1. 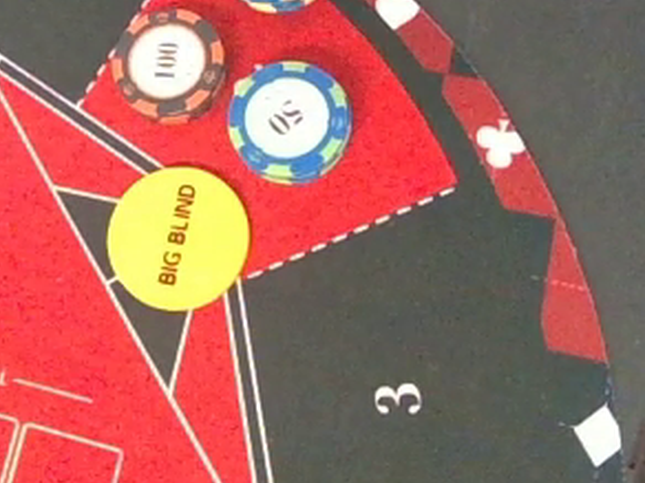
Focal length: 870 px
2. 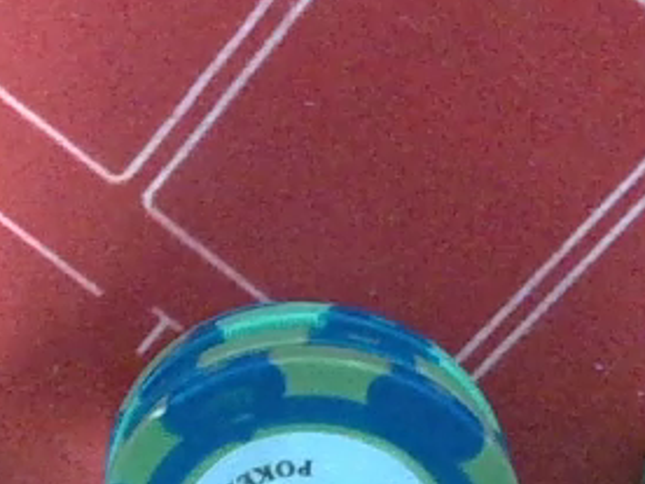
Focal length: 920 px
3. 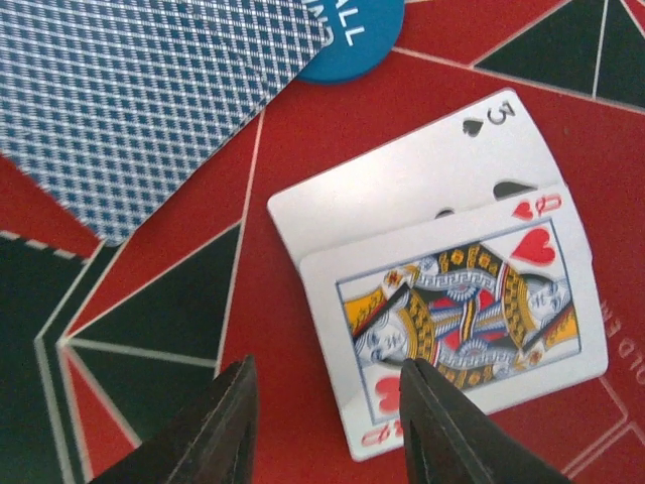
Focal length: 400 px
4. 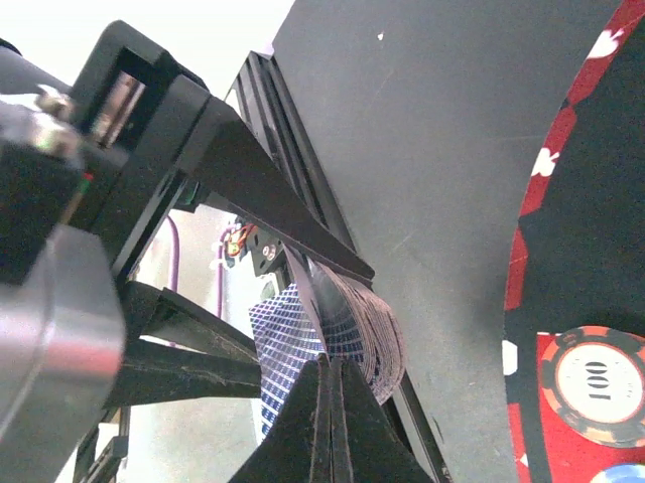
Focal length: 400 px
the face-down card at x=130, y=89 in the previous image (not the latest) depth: 10.7 centimeters
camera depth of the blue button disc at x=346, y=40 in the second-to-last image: 11.4 centimeters
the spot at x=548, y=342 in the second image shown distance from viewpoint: 9.3 centimeters
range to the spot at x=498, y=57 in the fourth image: 23.3 centimeters
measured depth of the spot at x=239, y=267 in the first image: 28.9 centimeters
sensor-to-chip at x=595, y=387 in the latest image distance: 14.2 centimeters
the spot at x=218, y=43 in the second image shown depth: 8.4 centimeters
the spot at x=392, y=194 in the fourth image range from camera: 28.0 centimeters
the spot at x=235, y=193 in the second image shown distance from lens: 8.9 centimeters
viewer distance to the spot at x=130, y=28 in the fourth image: 9.0 centimeters
